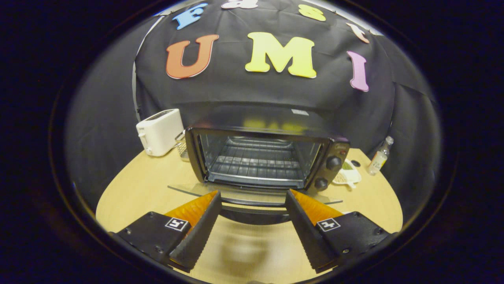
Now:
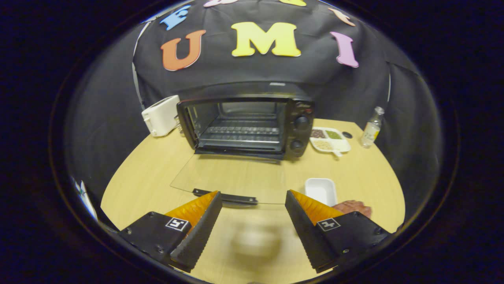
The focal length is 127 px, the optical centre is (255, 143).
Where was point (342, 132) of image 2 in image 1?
[351, 161]
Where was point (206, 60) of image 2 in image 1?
[215, 70]
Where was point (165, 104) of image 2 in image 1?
[164, 119]
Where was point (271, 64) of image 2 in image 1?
[285, 85]
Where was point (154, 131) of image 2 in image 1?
[150, 149]
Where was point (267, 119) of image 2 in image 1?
[282, 148]
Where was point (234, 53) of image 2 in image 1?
[247, 67]
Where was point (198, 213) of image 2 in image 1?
on the gripper
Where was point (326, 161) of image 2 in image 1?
[341, 192]
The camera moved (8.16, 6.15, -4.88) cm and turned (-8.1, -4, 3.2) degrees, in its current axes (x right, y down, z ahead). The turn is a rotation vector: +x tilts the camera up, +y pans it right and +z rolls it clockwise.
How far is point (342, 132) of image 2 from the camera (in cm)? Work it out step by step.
Match in image 1: (351, 161)
Lens distortion: too large to triangulate
Depth by eye ≈ 47.5 cm
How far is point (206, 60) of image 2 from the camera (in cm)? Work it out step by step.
Match in image 1: (215, 70)
Lens distortion: too large to triangulate
Depth by eye ≈ 50.4 cm
